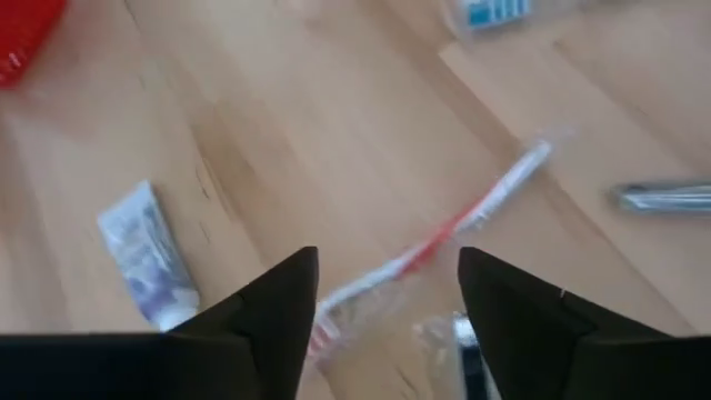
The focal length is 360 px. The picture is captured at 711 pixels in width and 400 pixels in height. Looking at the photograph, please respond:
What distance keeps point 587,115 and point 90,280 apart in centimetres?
27.9

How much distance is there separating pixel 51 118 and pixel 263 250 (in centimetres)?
19.0

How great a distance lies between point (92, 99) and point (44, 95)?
4.3 cm

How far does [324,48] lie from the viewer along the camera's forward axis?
0.698 feet

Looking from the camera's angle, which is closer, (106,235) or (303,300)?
(303,300)

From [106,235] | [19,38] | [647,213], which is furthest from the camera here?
[19,38]

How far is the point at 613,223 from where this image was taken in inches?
6.17

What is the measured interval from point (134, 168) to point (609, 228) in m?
0.257

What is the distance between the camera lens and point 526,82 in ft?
0.597

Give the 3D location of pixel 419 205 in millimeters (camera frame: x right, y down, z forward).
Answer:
(30, 1, 177)

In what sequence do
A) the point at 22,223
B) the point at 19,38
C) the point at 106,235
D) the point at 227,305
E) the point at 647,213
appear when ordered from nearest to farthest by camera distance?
the point at 227,305, the point at 647,213, the point at 106,235, the point at 22,223, the point at 19,38

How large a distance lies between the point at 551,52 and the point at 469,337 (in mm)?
147

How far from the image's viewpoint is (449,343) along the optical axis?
0.515 feet

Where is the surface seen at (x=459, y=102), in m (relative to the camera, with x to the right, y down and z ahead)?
(0.052, -0.052, 0.187)

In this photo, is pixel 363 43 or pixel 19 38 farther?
pixel 19 38

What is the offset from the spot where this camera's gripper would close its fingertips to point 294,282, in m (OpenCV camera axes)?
(-0.025, -0.001, -0.028)

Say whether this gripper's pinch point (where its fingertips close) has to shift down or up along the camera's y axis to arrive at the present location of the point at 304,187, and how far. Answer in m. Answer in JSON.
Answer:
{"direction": "up", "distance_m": 0.028}

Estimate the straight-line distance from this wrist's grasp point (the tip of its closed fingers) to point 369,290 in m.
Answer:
0.065

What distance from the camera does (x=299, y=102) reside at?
206 millimetres

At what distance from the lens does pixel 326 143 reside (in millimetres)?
196

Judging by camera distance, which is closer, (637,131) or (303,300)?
(303,300)

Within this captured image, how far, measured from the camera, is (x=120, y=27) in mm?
254

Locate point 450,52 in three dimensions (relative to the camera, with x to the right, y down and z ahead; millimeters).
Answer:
(50, -82, 195)

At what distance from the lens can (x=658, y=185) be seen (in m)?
0.156

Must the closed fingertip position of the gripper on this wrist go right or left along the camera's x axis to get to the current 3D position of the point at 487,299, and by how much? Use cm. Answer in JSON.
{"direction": "right", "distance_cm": 2.1}

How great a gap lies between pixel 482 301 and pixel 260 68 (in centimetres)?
19.0

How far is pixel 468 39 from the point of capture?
0.195m
